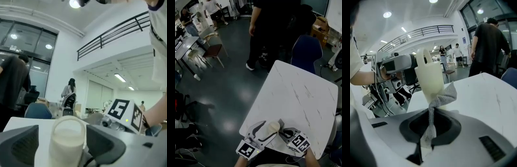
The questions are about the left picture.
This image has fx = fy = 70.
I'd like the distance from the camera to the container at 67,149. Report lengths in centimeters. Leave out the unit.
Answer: 8.4
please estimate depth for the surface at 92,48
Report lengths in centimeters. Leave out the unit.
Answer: 335.3
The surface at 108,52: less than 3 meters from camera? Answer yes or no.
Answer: Yes
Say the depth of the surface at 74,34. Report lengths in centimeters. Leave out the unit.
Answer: 407.0
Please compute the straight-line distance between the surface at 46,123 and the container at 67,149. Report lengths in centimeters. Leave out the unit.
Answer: 49.8
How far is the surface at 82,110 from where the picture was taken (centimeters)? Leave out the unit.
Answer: 400.6
